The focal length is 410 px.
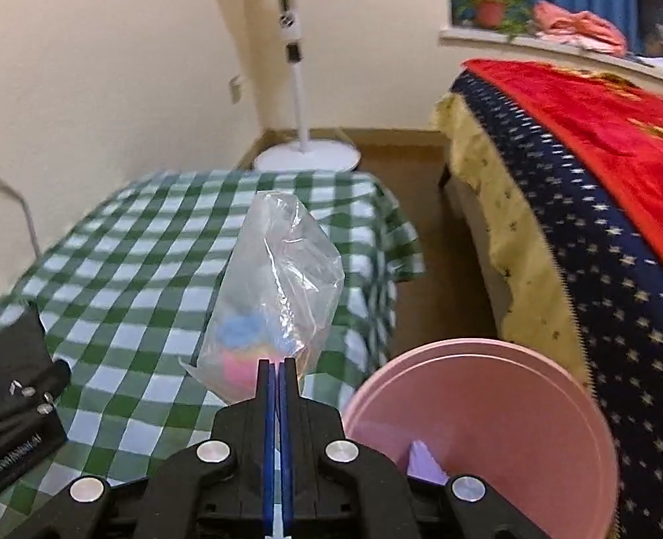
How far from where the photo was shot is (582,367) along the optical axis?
332 millimetres

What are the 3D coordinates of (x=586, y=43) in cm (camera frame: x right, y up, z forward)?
(108.5, 91.1, 123.3)

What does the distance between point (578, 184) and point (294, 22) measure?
44.97 inches

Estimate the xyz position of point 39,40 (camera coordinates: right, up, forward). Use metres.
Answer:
(-0.436, 0.364, 0.432)

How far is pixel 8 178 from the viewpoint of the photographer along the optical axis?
0.426 meters

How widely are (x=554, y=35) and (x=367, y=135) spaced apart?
0.973 metres

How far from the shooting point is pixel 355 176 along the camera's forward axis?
24.11 inches

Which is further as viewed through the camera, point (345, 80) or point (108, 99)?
point (345, 80)

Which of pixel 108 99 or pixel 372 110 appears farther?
pixel 372 110

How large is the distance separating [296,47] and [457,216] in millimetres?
776

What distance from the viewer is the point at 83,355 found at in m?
0.352

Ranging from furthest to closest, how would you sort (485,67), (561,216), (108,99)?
(485,67), (108,99), (561,216)

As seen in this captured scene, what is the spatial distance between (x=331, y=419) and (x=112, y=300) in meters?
0.417

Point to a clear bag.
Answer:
(275, 290)

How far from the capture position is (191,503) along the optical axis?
61 millimetres

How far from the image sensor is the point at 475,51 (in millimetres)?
1375

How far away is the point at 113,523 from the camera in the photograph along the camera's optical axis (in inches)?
2.23

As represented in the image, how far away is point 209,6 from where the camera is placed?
103.3cm
